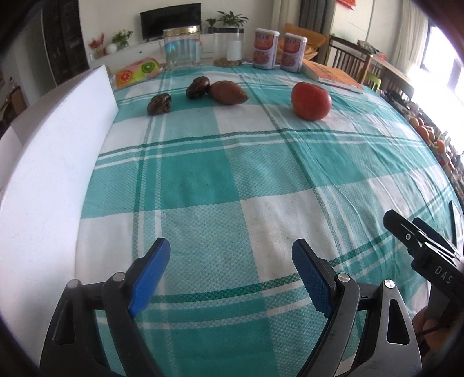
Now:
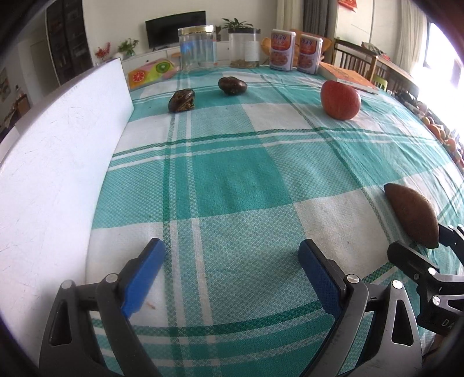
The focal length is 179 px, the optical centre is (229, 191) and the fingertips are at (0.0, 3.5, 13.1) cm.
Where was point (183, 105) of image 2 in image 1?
[160, 109]
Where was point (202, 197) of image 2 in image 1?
[165, 193]
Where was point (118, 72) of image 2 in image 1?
[104, 79]
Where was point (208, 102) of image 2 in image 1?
[183, 105]
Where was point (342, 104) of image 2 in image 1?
[310, 105]
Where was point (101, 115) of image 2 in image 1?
[89, 120]
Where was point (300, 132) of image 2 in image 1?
[262, 134]
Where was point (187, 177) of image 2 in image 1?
[155, 176]
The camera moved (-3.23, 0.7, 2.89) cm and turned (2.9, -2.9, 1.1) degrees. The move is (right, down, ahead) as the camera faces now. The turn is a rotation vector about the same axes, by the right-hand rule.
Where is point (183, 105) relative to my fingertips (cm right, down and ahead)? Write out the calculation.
Match in image 1: (160, 109)
Lens distortion: too large to triangulate
Estimated depth ~ 22.1 cm
Right of the camera ~ -6.3 cm
Down from the camera ~ -11.8 cm
Offset = (right, down, depth) - fingertips = (-6.3, -11.8, 22.1) - (0.0, 3.5, 13.1) = (-6.3, -15.3, 9.0) cm
Between the fingers? no
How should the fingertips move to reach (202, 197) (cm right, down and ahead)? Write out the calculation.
Match in image 1: (165, 193)
Lens distortion: too large to triangulate
Estimated depth ~ 14.0 cm
Right of the camera = (x - centre x) * depth / focal length = (202 - 229) * 14.0 / 179 = -2.1 cm
Down from the camera = (y - centre y) * depth / focal length = (197 - 191) * 14.0 / 179 = 0.5 cm
Offset = (right, down, depth) - fingertips = (-2.1, 0.5, 14.0) - (0.0, 3.5, 13.1) = (-2.1, -3.0, 0.9) cm
Between the fingers? no
